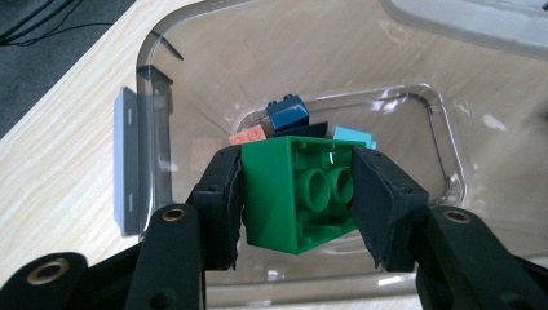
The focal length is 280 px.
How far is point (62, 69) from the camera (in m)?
1.142
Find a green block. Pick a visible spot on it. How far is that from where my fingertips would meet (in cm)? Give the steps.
Where the fingertips would meet: at (297, 173), depth ≈ 11.4 cm
Green block: at (297, 177), depth ≈ 9.1 cm
Ahead = object depth − fingertip depth = 9.1 − 11.4 = -2.3 cm
Right of the fingertips ≈ -0.2 cm
Down from the fingertips ≈ 0.0 cm
Straight-line distance = √(ahead² + right² + down²) = √((-2.3)² + (-0.2)² + 0.0²) = 2.3 cm
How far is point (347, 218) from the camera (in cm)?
10.6
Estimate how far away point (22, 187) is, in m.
0.308
